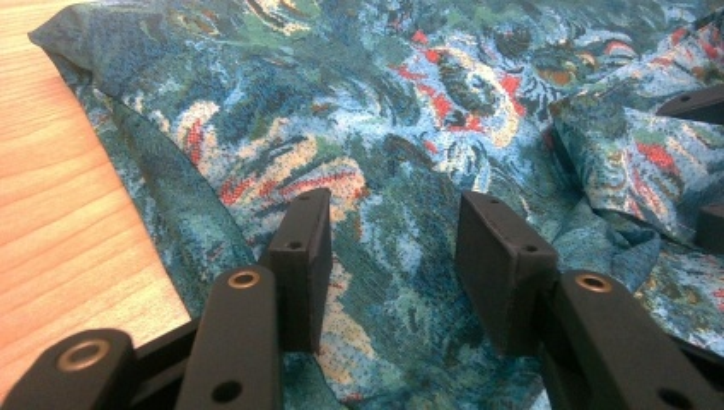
the fabric at (402, 128) distance from viewpoint: 11.9 cm
the spot at (579, 84) distance from viewpoint: 16.5 cm
the spot at (422, 99) distance from viewpoint: 14.1 cm
the spot at (35, 64) distance from viewpoint: 13.6 cm
the spot at (434, 70) distance from viewpoint: 15.8 cm
the spot at (554, 240) distance from viewpoint: 10.3 cm
the spot at (369, 233) camera distance: 9.4 cm
measured depth of the spot at (545, 101): 15.6 cm
